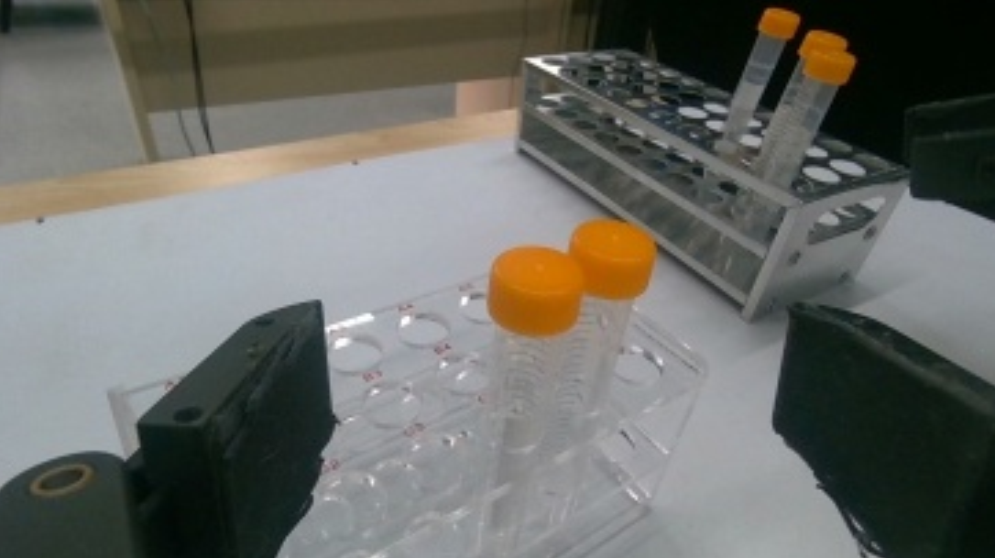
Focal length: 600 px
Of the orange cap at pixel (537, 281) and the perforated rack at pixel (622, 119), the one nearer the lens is the orange cap.
